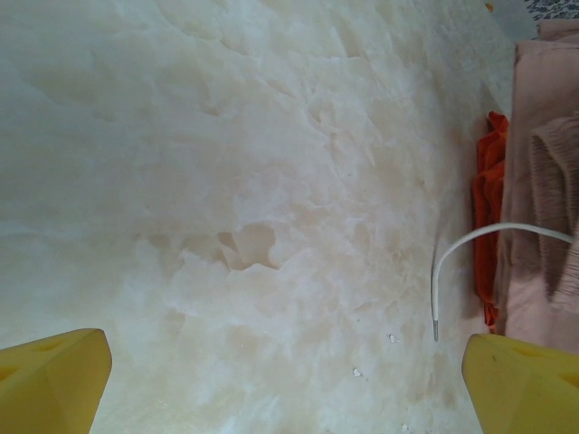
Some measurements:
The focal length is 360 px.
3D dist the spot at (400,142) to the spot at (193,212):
22.4 cm
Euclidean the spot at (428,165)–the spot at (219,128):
24.8 cm
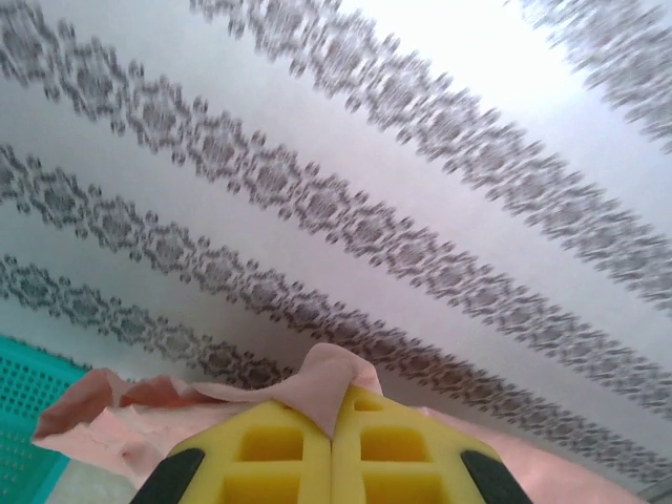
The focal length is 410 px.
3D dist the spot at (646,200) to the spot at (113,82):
55.0 cm
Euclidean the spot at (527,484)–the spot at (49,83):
52.9 cm
